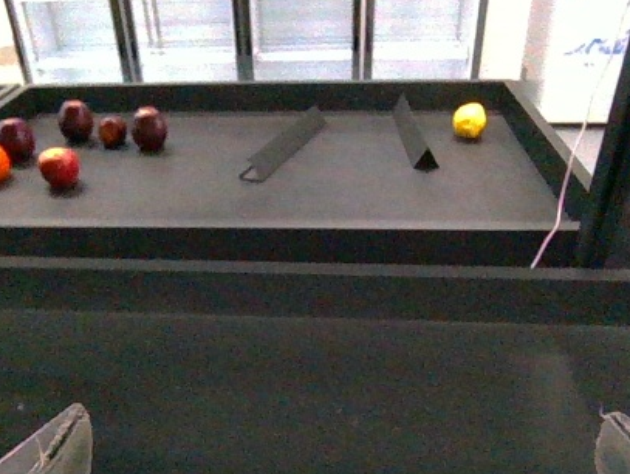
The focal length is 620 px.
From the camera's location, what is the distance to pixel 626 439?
3.60 inches

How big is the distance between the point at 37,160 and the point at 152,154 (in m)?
0.234

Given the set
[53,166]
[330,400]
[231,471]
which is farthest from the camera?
[53,166]

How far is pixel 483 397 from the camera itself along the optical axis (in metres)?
0.678

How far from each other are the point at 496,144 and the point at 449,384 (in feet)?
2.436

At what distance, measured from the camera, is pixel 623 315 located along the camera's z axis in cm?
77.9

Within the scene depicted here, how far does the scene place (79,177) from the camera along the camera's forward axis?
3.873 ft

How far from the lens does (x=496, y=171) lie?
118.4 cm

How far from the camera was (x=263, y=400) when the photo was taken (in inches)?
26.26

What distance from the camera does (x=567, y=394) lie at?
0.683m

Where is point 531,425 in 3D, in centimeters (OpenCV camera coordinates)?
(22.8, 19.9, 64.1)

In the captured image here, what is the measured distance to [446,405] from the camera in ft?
2.182

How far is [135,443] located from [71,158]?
0.702m

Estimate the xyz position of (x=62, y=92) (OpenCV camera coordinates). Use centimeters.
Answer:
(-61.0, -34.8, 149.8)

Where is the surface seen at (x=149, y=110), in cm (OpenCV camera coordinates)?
(-34.5, -26.0, 129.5)

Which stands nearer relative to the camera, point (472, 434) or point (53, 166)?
point (472, 434)

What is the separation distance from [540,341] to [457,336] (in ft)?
0.337

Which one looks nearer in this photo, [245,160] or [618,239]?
[618,239]

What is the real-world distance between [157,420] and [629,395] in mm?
521

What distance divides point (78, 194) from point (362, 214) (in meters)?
0.514

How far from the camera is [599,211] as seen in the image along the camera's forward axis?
79.4 centimetres

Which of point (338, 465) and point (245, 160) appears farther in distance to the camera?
point (245, 160)

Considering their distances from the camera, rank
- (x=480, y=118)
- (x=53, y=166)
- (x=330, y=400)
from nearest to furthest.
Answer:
(x=330, y=400) → (x=53, y=166) → (x=480, y=118)
